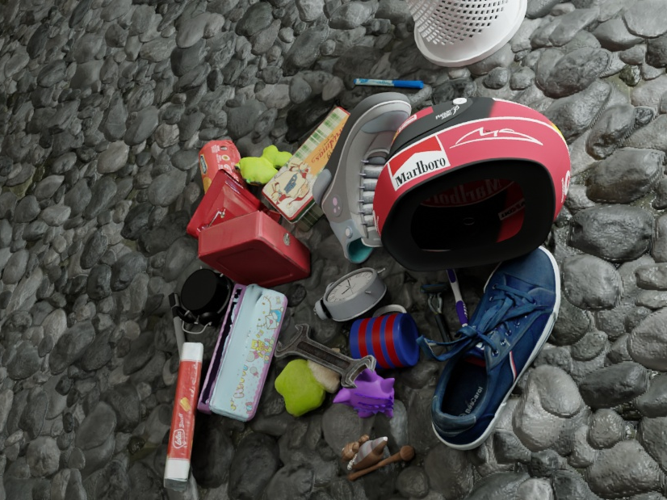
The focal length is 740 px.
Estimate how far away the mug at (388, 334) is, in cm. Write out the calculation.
Edge pixels: (348, 337), (419, 336)
Actual span across the line of sight ≈ 10.2 cm
Span in pixels = √((419 − 348)² + (337 − 336)²) = 71 px
Distance = focal length × actual span / span in pixels = 740 × 10.2 / 71 = 106.3 cm
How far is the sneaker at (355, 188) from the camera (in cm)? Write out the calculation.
Edge pixels: (391, 91), (351, 263)
Actual span across the line of sight ≈ 26.1 cm
Span in pixels = √((391 − 351)² + (263 − 91)²) = 177 px
Distance = focal length × actual span / span in pixels = 740 × 26.1 / 177 = 109.1 cm
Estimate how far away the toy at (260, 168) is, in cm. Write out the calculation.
Edge pixels: (244, 180), (277, 147)
Actual span across the line of sight ≈ 8.3 cm
Span in pixels = √((277 − 244)² + (180 − 147)²) = 47 px
Distance = focal length × actual span / span in pixels = 740 × 8.3 / 47 = 130.7 cm
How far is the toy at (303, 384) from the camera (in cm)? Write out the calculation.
Edge pixels: (287, 412), (333, 371)
Actual span across the line of sight ≈ 9.2 cm
Span in pixels = √((333 − 287)² + (412 − 371)²) = 62 px
Distance = focal length × actual span / span in pixels = 740 × 9.2 / 62 = 109.8 cm
